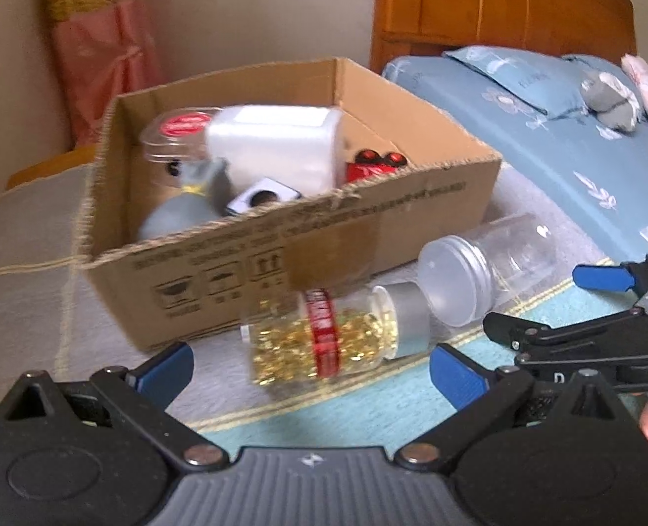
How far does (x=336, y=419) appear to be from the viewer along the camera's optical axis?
0.176 metres

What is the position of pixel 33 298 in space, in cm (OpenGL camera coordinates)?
(-21.2, -2.7, -20.8)

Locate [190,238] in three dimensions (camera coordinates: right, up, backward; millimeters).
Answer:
(-57, 10, -151)

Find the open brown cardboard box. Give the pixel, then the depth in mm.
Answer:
[366,233], 201 mm

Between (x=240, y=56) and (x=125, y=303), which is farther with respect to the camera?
(x=240, y=56)

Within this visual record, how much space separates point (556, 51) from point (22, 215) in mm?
1750

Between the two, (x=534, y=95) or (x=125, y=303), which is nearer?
(x=125, y=303)

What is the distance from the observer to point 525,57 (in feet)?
2.986

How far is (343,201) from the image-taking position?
177mm

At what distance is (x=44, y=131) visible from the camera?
0.545 metres

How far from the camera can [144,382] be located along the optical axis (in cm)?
9.5

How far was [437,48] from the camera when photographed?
0.998 meters

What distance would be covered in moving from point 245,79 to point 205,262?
25.8cm

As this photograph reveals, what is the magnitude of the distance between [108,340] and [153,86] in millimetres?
781

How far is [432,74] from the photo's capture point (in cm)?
87.5

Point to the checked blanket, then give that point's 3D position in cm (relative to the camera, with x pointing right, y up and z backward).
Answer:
[19,273], at (-24.3, -1.0, -22.0)

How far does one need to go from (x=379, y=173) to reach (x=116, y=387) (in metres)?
0.212

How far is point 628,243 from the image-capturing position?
1.486 feet
